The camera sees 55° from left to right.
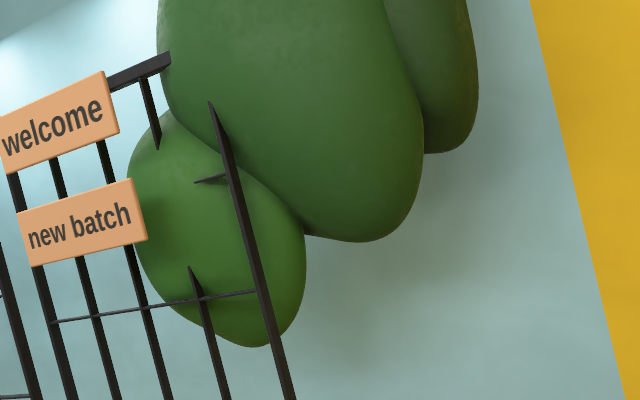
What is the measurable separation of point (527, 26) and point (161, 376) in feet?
3.915

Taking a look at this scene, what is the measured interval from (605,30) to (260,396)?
147.2 cm

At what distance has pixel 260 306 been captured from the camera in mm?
1252

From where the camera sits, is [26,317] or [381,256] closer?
[381,256]

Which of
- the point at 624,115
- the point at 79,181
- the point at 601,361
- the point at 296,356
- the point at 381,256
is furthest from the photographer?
the point at 79,181

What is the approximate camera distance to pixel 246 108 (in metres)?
1.197

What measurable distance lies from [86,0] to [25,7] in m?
0.323

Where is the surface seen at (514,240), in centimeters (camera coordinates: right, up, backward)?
(49.1, -10.2, -154.7)

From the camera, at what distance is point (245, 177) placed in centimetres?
129.9

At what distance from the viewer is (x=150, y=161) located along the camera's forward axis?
132.4 centimetres

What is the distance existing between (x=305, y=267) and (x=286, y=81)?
0.434 meters

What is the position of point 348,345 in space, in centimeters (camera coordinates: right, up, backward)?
(8.5, -43.4, -182.7)

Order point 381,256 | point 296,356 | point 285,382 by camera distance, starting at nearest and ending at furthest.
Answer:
point 285,382
point 381,256
point 296,356

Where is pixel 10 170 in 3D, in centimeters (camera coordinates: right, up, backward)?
(-70.3, 6.7, -139.3)

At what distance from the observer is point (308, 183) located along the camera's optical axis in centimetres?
121.2

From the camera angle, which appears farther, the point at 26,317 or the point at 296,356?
the point at 26,317

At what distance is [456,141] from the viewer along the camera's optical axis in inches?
52.11

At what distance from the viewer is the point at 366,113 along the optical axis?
1139 millimetres

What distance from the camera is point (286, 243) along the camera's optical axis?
4.305 feet

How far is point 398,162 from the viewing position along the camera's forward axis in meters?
1.181

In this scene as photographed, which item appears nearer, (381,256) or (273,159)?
(273,159)

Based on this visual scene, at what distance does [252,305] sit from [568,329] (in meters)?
0.785

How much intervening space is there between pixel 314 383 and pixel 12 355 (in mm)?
1420
